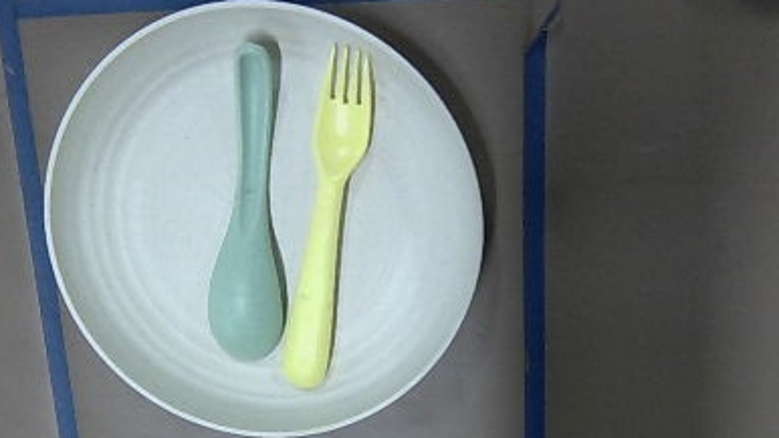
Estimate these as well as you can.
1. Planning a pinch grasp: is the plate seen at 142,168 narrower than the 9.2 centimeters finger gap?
no
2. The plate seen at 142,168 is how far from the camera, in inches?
about 17.5 inches
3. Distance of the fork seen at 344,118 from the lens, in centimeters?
about 42.6 centimeters
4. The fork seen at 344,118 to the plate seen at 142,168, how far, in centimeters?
about 10.0 centimeters
